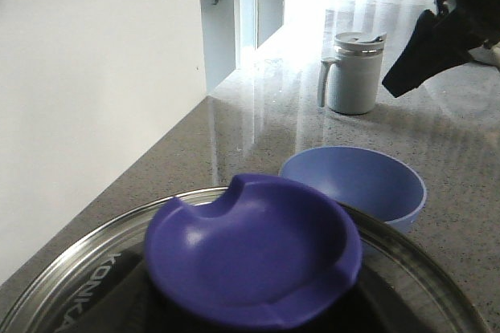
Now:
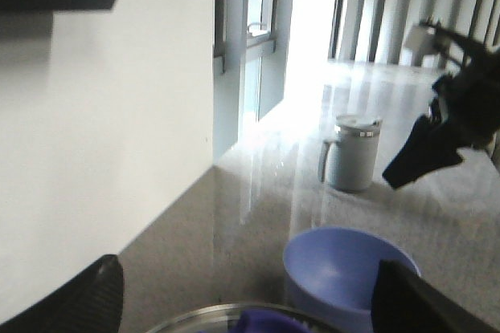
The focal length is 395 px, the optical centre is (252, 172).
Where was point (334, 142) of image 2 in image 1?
[334, 62]
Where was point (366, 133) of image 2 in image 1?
[369, 51]
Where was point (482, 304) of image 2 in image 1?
[490, 216]
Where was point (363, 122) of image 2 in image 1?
[366, 39]
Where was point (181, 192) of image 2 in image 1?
[174, 123]
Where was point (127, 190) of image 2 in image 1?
[112, 119]
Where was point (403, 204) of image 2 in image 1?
[408, 124]
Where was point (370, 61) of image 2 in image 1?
out of view
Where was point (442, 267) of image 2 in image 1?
[448, 183]
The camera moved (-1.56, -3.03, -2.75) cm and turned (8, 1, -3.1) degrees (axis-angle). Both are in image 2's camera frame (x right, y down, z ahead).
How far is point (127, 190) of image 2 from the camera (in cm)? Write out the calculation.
In image 1: (112, 119)
Lens distortion: small
Without the rotation = (112, 119) rotated by (-8, -1, 3.1) degrees = (107, 167)
Disparity in y = 167 - 190 = -23 px
Pixels from centre = 167 - 172 = -5 px
Depth = (focal length × move down - pixels from centre × move ahead) / disparity = (395 × (-3.03) - (-5) × (-2.75)) / (-23) = (-1196.85 - 13.75) / (-23) = -1210.6 / (-23) = 52.6 cm
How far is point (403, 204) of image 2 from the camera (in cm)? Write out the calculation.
In image 1: (408, 124)
Lens distortion: small
Without the rotation = (408, 124) rotated by (-8, -1, 3.1) degrees = (400, 188)
Disparity in y = 188 - 204 = -16 px
Pixels from centre = 188 - 172 = 16 px
Depth = (focal length × move down - pixels from centre × move ahead) / disparity = (395 × (-3.03) - 16 × (-2.75)) / (-16) = (-1196.85 - (-44)) / (-16) = -1152.85 / (-16) = 72.1 cm
